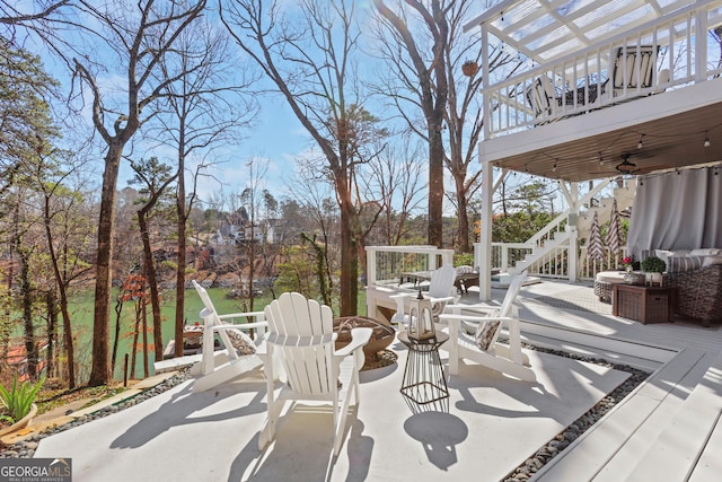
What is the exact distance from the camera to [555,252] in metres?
8.51

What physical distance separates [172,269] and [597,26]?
17.5 m

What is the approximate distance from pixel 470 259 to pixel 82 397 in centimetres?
1030

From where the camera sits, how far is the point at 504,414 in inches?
103

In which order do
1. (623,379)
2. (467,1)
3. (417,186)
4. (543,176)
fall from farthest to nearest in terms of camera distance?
(417,186) → (467,1) → (543,176) → (623,379)

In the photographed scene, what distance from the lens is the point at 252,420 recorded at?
8.69 ft

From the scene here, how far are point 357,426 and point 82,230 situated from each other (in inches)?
482

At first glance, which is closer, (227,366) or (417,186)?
(227,366)

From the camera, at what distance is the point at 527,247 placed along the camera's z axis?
8.75 metres

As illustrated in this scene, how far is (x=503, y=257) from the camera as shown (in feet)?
29.6

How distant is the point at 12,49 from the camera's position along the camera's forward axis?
341cm

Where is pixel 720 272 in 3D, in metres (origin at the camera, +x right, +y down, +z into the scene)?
(4.47, 0.39, 4.12)

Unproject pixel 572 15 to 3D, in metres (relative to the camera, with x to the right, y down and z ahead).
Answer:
(3.67, -3.91, 5.74)

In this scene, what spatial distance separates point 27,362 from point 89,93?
319 inches

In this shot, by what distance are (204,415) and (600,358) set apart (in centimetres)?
416

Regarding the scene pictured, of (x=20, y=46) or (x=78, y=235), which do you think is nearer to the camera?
(x=20, y=46)

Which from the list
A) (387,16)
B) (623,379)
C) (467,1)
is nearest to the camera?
(623,379)

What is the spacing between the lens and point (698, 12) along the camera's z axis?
3.80m

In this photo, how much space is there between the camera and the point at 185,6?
9.04 metres

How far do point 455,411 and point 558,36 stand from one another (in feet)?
24.4

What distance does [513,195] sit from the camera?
14.3 metres

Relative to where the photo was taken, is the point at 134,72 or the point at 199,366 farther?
the point at 134,72

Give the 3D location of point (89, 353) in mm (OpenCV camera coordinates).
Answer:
(-11710, 4869, 14297)
